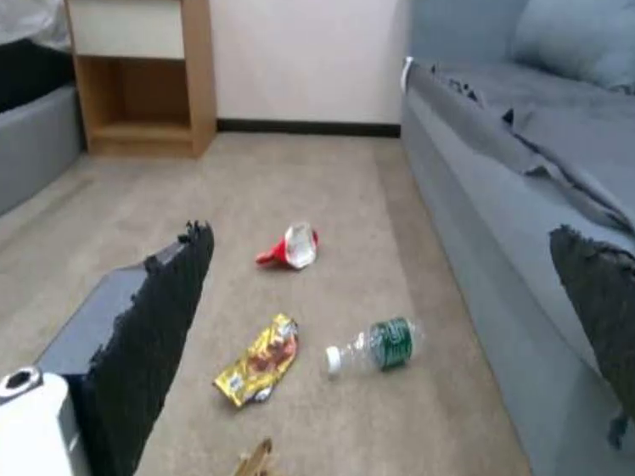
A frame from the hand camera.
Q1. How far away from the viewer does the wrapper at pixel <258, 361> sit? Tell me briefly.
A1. The camera sees the wrapper at pixel <258, 361> at a depth of 72.6 centimetres.

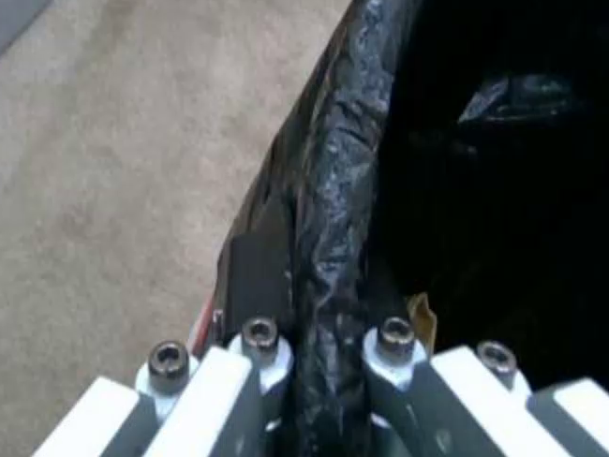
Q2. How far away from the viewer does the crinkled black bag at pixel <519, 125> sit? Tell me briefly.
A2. The camera sees the crinkled black bag at pixel <519, 125> at a depth of 20.0 centimetres.

